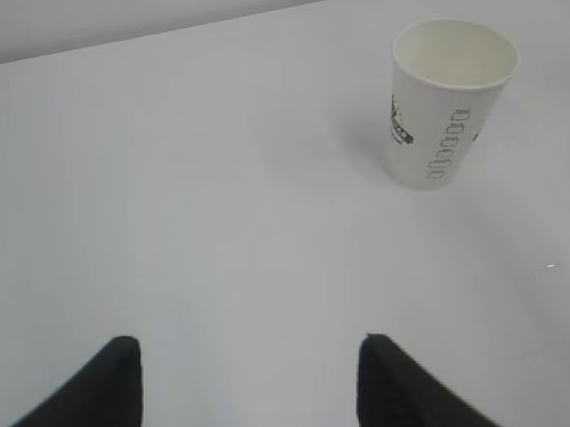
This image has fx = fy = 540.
Hey, how wide's the cup @ (x=446, y=103)? A rough figure will do. Don't use digits. eight centimetres
Out of the bare white table @ (x=164, y=207) and the cup @ (x=446, y=103), which one is the farther away? the bare white table
Now find how far the bare white table @ (x=164, y=207) is from the cup @ (x=446, y=103). A rough figure will do. Don't use digits. twenty-four centimetres
